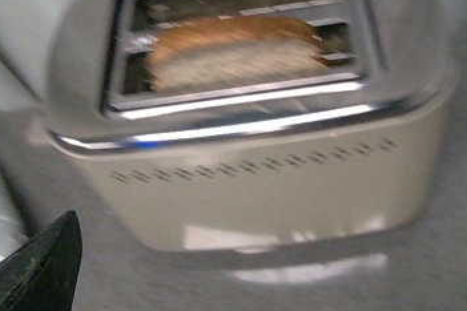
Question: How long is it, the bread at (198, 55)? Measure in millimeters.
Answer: Maybe 94 mm.

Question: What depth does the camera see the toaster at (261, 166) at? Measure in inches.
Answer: I'd say 12.3 in.

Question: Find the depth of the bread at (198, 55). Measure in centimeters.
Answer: Close to 28.1 cm.

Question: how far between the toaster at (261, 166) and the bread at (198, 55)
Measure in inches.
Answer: About 3.0 in.

